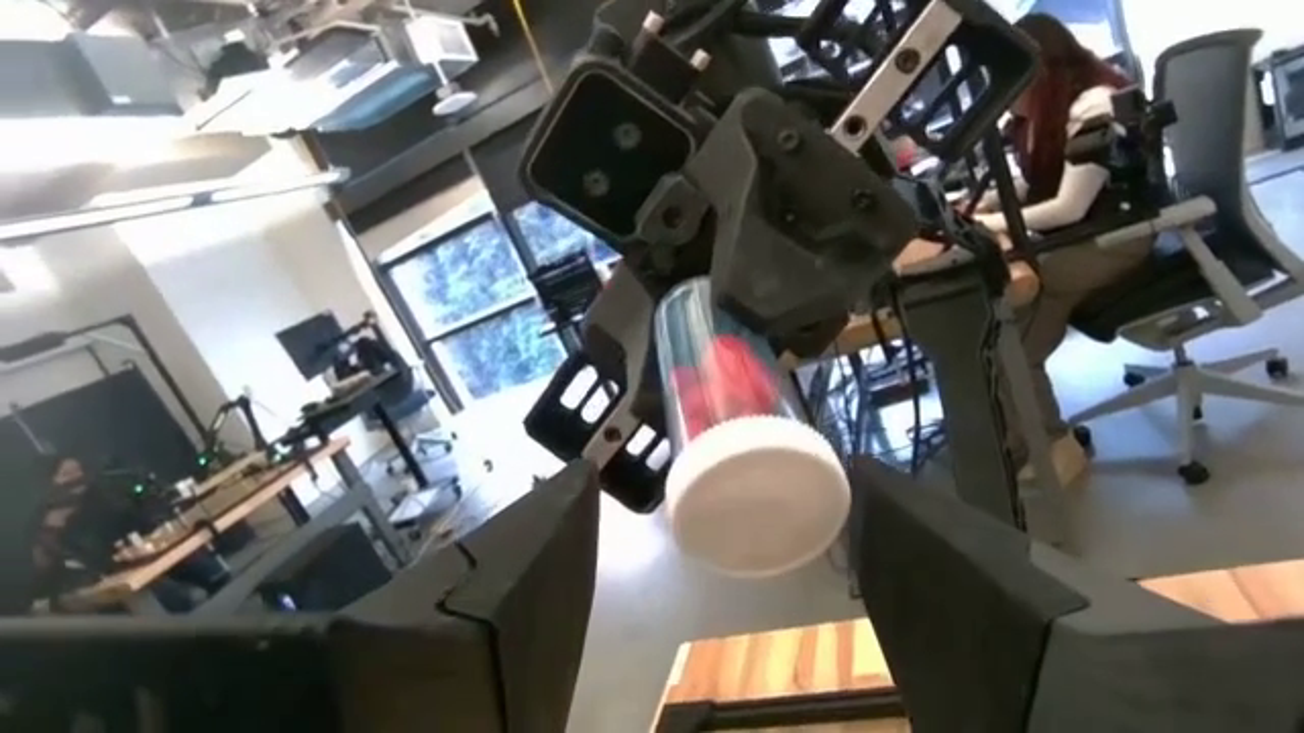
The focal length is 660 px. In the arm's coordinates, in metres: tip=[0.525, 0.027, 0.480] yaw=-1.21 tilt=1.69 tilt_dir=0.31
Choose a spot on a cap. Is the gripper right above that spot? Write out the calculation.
Cap: at (754, 489)
Where the gripper would land: (719, 487)
Gap right in the image ≈ 0.006 m
Gap up in the image ≈ -0.014 m
Image right, in the arm's axes = (cos(yaw), sin(yaw)) = (cos(-1.21), sin(-1.21)) = (0.353, -0.936)
Image up, in the arm's axes = (-sin(yaw), cos(yaw)) = (0.936, 0.353)
Move = gap right * image right + gap up * image up = 0.006 * (0.353, -0.936) + (-0.014) * (0.936, 0.353) = (-0.011, -0.011) m
Goal = tip + move = (0.525, 0.027) + (-0.011, -0.011) = (0.514, 0.016) m
Distance to move = sqrt((-0.011)^2 + (-0.011)^2) = 0.016 m
Lined up (within 0.02 m)? 0.016 < 0.02, so yes
